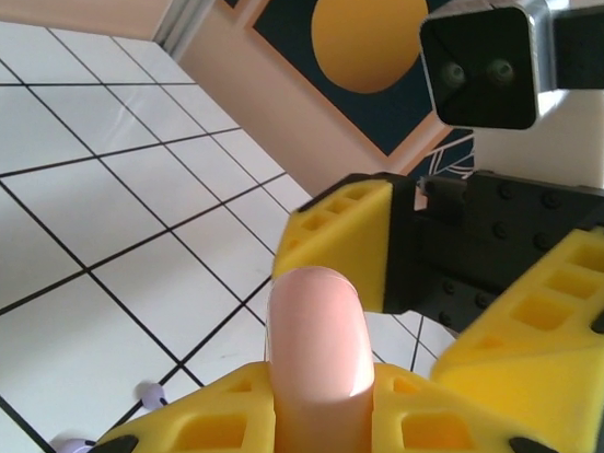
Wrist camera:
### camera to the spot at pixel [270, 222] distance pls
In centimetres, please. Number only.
54.4

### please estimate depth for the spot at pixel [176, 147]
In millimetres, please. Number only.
524

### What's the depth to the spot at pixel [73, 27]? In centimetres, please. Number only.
57.9

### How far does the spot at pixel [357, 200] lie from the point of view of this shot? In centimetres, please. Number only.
17.0

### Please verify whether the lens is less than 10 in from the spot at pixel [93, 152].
No.

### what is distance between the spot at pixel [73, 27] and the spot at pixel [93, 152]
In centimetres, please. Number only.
26.5

